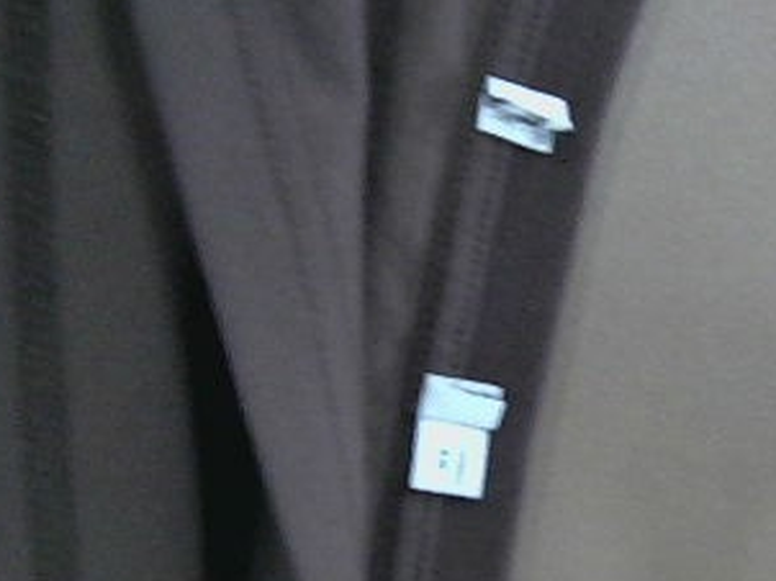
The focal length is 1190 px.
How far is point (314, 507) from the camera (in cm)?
18.7
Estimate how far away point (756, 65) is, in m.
0.206
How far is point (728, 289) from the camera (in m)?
0.208
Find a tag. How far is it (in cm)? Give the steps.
Location: (517, 114)
Opposite edges: (478, 101), (568, 131)
Apparent size = sqrt((568 - 478)^2 + (131 - 101)^2) = 95 px
Real size ≈ 1.6 cm
Depth = focal length * real size / apparent size = 1190 * 1.6 / 95 = 20.0 cm
